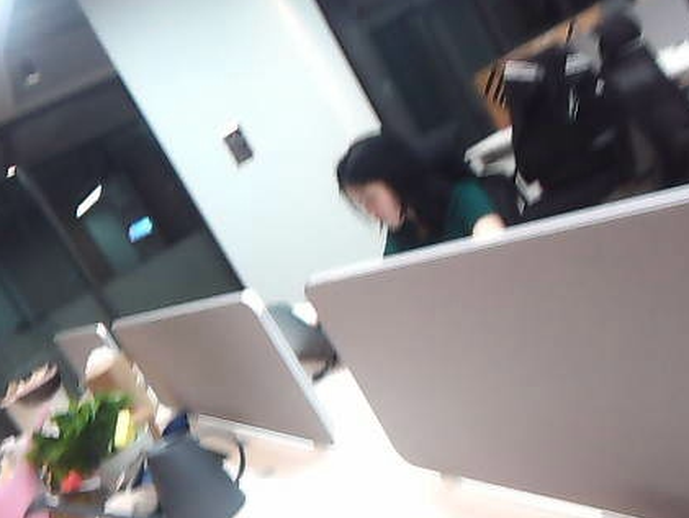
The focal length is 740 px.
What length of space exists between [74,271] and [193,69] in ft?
5.776

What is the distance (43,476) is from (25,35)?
12.066ft

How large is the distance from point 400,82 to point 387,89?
0.133 metres

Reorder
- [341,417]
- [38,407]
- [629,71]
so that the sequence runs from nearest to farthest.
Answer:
1. [341,417]
2. [38,407]
3. [629,71]

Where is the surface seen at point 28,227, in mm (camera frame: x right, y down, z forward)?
(-2172, -222, 5000)

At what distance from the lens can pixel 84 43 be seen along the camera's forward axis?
4.923 m

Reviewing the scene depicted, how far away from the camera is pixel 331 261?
14.746 feet

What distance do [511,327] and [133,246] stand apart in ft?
15.624

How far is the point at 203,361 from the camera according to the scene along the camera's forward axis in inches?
65.98

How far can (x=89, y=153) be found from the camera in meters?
5.149

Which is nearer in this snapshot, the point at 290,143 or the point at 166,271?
the point at 290,143

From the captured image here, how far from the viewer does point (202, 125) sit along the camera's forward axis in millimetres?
4364

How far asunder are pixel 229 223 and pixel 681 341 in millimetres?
3997

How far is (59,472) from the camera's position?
5.169 feet

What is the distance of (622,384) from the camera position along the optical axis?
669mm

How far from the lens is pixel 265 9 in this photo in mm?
4210

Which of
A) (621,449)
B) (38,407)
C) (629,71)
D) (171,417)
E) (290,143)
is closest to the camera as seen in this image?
(621,449)

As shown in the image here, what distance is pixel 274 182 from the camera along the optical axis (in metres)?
4.412

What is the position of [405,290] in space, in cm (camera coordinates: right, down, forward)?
(7.0, 3.7, 87.2)

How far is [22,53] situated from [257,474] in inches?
162.05

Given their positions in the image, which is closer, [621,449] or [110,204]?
[621,449]

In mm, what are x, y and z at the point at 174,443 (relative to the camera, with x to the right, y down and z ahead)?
(-306, 331, 1307)

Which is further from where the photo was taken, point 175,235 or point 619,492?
point 175,235
